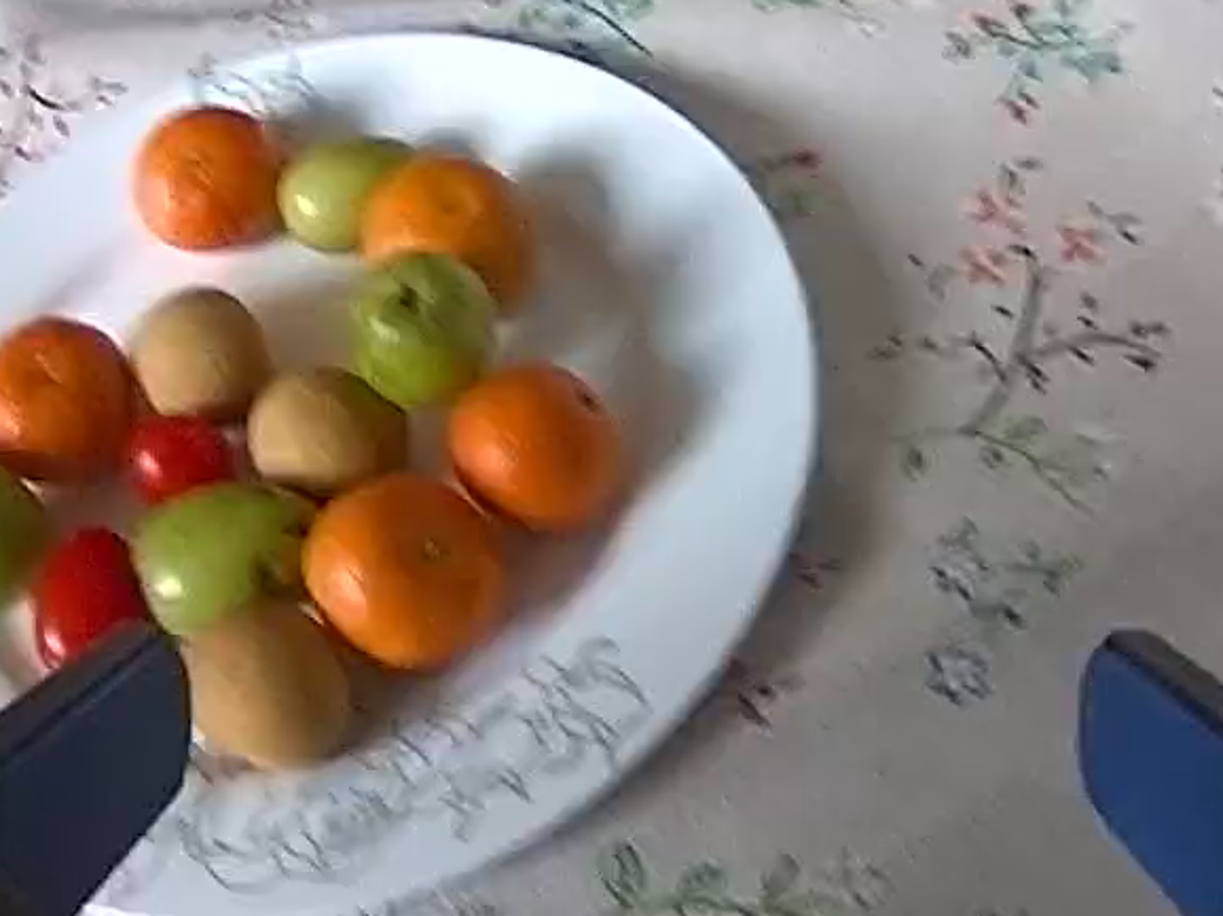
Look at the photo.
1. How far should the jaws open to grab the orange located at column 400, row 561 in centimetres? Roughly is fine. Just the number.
3
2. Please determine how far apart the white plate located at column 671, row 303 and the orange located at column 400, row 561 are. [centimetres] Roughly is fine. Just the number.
8
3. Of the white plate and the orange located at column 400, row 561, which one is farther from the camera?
white plate
